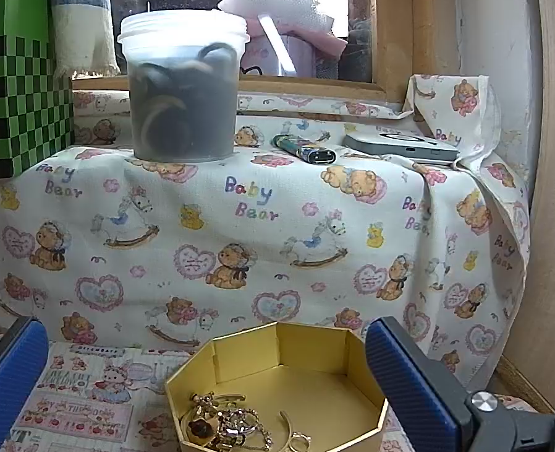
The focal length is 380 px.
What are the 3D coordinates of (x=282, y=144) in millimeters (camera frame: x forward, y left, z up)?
(318, -5, 69)

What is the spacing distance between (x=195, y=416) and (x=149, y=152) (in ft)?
0.584

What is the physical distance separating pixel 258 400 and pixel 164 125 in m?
0.194

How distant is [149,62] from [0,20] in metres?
0.104

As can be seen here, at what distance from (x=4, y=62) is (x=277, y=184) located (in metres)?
0.191

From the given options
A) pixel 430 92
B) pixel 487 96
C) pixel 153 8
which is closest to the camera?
pixel 487 96

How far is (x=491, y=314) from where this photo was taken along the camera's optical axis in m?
0.321

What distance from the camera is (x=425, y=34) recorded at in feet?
1.189

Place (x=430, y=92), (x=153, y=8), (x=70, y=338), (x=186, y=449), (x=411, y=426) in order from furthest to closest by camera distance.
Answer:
(x=153, y=8) > (x=430, y=92) > (x=70, y=338) > (x=186, y=449) > (x=411, y=426)

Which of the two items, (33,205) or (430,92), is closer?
(33,205)

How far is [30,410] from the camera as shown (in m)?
0.185

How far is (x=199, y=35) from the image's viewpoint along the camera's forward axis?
0.717 feet

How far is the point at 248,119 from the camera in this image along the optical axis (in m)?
0.339

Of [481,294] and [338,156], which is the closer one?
[338,156]

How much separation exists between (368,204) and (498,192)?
0.116 meters

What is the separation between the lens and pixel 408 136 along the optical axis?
0.332 m

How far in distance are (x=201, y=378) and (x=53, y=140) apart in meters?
0.215

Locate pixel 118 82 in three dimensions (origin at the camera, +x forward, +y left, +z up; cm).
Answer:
(33.4, 15.5, 14.3)

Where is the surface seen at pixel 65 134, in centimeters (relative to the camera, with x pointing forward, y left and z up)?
(28.6, 18.3, 8.0)

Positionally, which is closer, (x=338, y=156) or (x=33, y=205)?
(x=33, y=205)

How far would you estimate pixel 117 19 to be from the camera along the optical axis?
50.4cm

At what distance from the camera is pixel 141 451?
17.9cm

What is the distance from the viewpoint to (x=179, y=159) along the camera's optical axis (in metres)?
0.250
